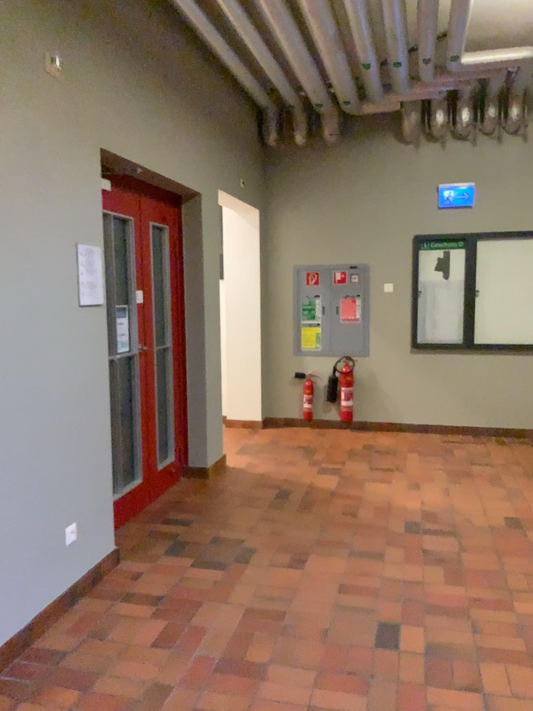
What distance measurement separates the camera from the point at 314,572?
3059 millimetres

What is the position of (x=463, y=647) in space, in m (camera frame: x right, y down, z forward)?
(0.81, 1.22, 2.42)

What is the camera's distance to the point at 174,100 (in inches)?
155

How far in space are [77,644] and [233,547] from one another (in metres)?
1.10

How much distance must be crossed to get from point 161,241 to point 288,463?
208 centimetres

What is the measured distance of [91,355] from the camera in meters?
3.00

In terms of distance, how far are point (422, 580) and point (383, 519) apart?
2.63 feet

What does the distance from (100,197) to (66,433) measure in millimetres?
1297

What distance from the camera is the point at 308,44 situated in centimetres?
413

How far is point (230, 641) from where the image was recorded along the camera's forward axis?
2471mm

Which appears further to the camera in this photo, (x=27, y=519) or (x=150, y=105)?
(x=150, y=105)

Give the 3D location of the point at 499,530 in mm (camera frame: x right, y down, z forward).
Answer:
(1390, 1084, 3523)

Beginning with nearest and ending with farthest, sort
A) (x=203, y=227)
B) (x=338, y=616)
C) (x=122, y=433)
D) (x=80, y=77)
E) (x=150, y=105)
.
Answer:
1. (x=338, y=616)
2. (x=80, y=77)
3. (x=150, y=105)
4. (x=122, y=433)
5. (x=203, y=227)

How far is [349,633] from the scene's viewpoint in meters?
2.51

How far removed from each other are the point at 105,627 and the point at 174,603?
0.34m

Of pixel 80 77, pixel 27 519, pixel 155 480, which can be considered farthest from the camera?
pixel 155 480

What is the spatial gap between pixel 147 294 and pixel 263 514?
1.68 m

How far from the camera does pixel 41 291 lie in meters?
2.55

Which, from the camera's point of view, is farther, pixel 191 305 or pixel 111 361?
pixel 191 305

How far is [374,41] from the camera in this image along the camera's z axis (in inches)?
166

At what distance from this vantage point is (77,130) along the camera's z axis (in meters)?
2.81

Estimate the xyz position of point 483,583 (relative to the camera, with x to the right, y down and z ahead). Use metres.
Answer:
(1.07, 1.16, 2.91)

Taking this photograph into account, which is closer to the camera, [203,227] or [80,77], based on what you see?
[80,77]
